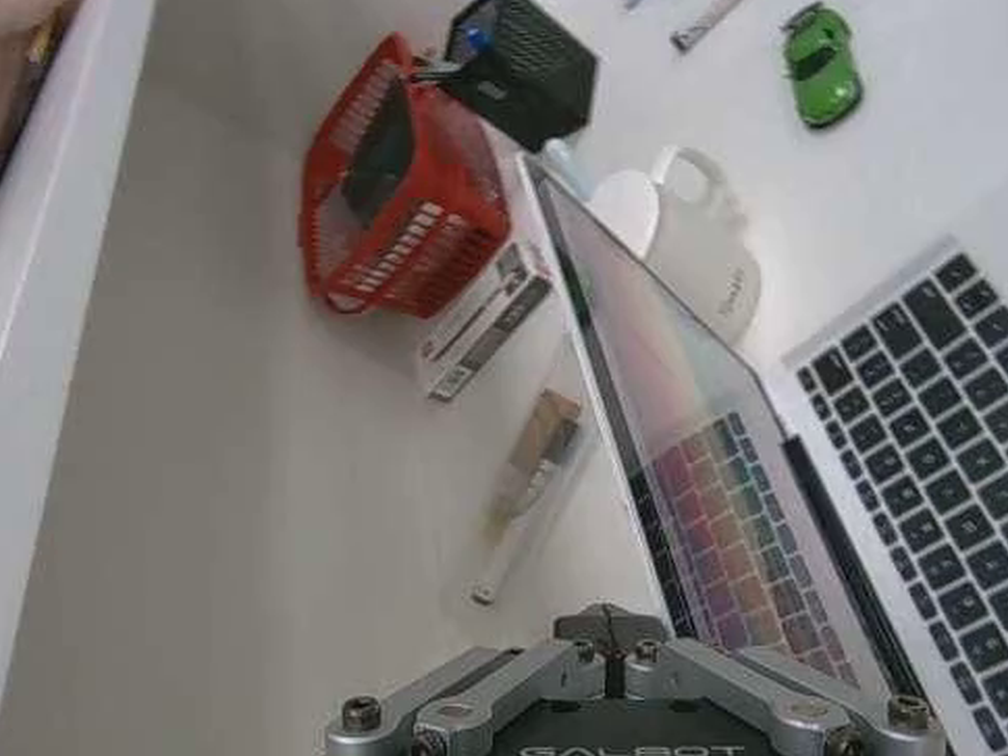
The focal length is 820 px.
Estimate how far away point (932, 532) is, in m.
0.34
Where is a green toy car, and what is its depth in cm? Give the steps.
Location: (826, 88)
Edges: (786, 72), (853, 57)
Apparent span = √((853 − 786)² + (72 − 57)²) = 69 px
Actual span ≈ 4.0 cm
Depth = focal length × actual span ÷ apparent span = 820 × 4.0 ÷ 69 = 47.5 cm
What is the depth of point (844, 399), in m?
0.39
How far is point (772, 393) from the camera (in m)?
0.42
